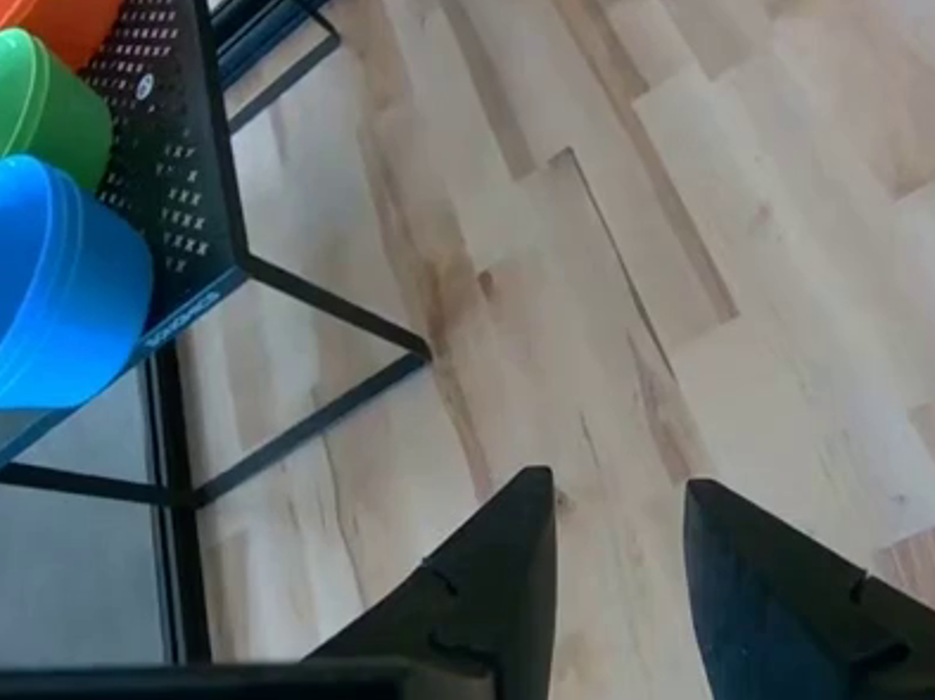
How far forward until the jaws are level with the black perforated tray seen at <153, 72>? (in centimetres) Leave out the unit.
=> 37.1
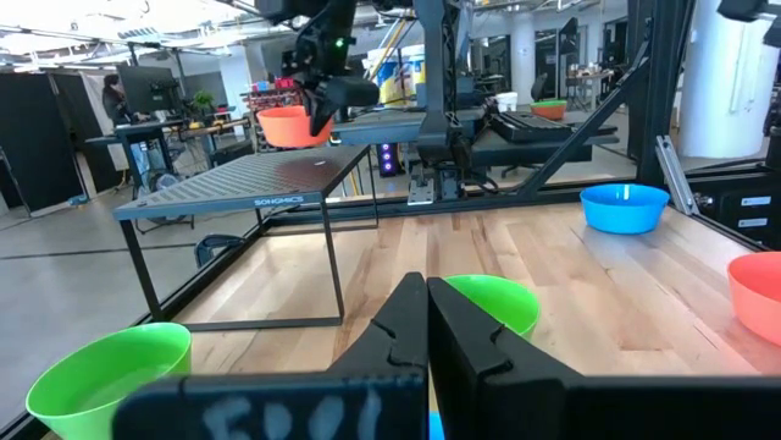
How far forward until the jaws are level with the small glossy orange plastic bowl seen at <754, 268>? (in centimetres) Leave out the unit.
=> 22.1
